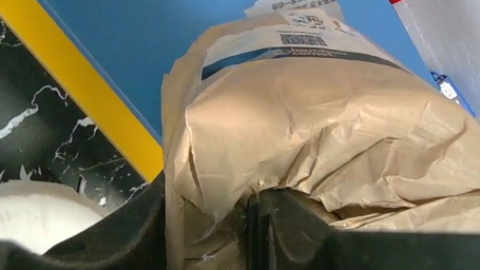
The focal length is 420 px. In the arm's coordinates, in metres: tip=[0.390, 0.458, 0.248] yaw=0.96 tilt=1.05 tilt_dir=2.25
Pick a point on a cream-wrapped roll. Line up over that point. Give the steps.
Cream-wrapped roll: pixel (280, 100)
Going straight down, the gripper lands at: (219, 169)
Error right in the picture ≈ -0.002 m
Error up in the picture ≈ 0.020 m
Picture right, in the arm's axes = (cos(yaw), sin(yaw)) = (cos(0.96), sin(0.96)) = (0.574, 0.819)
Picture up, in the arm's axes = (-sin(yaw), cos(yaw)) = (-0.819, 0.574)
Move = error right · picture right + error up · picture up = -0.002 · (0.574, 0.819) + 0.020 · (-0.819, 0.574) = (-0.018, 0.010) m
Target = tip + move = (0.390, 0.458) + (-0.018, 0.010) = (0.372, 0.468) m
Distance to move = √((-0.018)² + 0.010²) = 0.021 m
Lined up before the move (within 0.02 m)? 0.021 ≥ 0.02, so no
